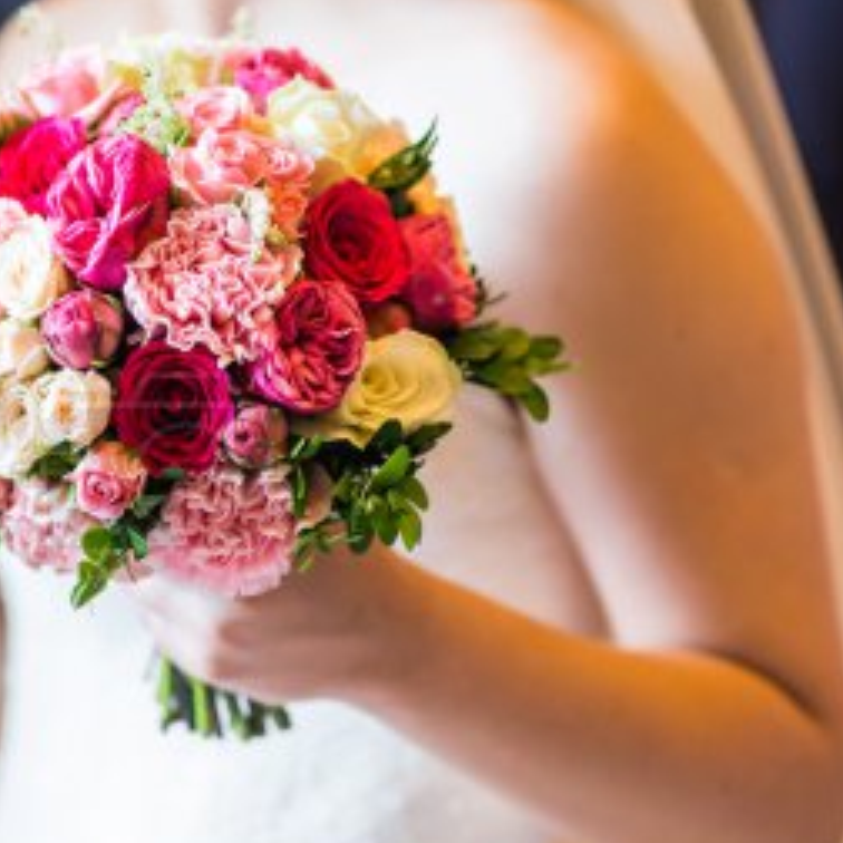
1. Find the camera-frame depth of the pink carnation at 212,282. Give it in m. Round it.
1.2 metres.
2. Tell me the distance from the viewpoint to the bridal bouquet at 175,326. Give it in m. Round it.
1.2 metres.
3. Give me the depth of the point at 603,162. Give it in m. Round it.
1.4 metres.
